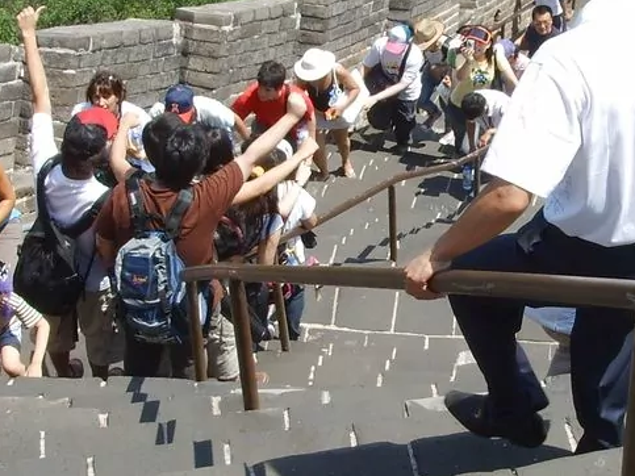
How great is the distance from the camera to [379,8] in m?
11.1

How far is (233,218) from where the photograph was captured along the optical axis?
5614 mm

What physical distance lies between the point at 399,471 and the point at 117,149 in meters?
2.69

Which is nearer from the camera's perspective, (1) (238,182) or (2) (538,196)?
(2) (538,196)

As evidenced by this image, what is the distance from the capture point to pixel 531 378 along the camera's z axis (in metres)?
3.48

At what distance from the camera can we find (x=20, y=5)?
20345 millimetres

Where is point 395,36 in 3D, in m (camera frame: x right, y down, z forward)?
(0.55, -1.43, 9.95)

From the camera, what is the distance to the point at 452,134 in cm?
1031

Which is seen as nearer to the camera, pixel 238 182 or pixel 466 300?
pixel 466 300

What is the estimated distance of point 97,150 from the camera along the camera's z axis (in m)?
5.40

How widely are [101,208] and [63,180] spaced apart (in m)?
0.40

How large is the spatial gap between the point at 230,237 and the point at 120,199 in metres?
0.76

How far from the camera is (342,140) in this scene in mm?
9779

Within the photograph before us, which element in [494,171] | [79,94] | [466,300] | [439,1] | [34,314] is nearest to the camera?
[494,171]

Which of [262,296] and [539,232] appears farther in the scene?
[262,296]

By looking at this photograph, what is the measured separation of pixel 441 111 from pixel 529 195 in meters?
8.11

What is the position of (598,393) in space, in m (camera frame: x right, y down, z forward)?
(0.65, 0.36, 3.27)

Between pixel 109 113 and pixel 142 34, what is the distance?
297 cm

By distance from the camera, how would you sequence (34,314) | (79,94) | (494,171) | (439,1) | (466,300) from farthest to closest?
(439,1), (79,94), (34,314), (466,300), (494,171)

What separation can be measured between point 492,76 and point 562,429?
19.8 ft

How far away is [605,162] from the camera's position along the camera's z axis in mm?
2850

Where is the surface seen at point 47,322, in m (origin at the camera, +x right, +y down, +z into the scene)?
(-1.11, 0.35, 6.04)

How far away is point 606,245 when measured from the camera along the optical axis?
2972 millimetres
